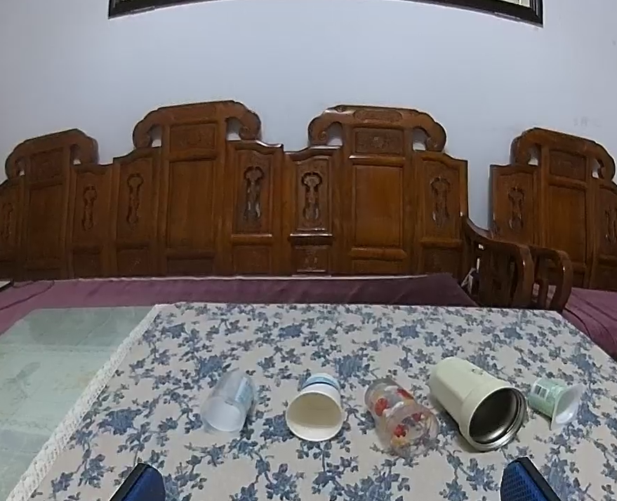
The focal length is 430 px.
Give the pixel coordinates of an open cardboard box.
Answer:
can't see any open cardboard box
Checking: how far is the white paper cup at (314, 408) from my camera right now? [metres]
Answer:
0.50
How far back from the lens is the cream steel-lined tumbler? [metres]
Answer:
0.45
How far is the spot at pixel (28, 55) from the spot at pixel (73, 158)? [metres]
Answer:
0.65
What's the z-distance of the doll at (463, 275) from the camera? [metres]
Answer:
not in the image
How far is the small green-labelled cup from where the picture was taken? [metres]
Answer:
0.51
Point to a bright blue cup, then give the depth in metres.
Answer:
not in frame
